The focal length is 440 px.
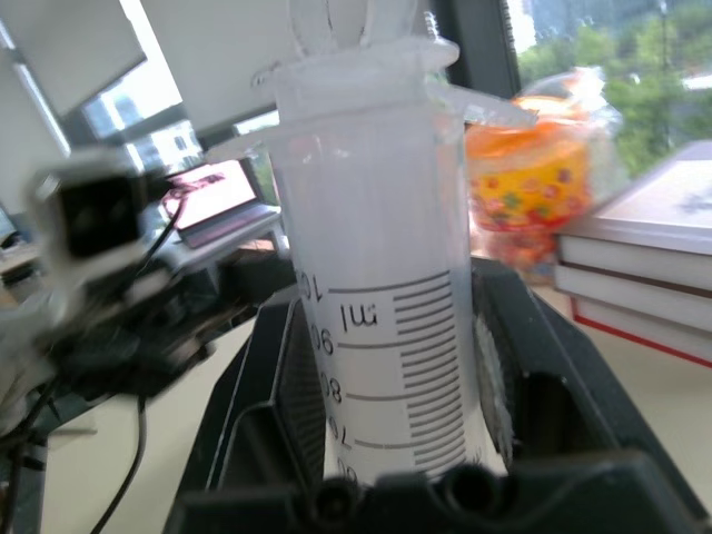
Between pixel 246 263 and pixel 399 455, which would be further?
pixel 246 263

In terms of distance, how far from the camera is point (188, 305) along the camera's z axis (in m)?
0.214

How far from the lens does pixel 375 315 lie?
0.244ft

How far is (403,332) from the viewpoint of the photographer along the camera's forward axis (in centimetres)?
7.5

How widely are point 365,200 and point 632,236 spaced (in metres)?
0.360

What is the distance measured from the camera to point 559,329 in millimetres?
67

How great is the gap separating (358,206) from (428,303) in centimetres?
2.0

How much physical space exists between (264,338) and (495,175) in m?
0.428

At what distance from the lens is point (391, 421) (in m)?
0.081

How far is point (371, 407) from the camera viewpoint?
0.080m

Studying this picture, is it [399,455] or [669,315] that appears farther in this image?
[669,315]

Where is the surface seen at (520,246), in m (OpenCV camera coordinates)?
(0.185, -0.021, 0.479)

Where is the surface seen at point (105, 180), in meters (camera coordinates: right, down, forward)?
(-0.111, -0.038, 0.197)

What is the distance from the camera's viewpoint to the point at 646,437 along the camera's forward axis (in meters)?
0.060

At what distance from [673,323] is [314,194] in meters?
0.386

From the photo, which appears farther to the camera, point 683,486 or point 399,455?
point 399,455

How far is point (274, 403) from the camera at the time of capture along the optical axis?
2.43 inches
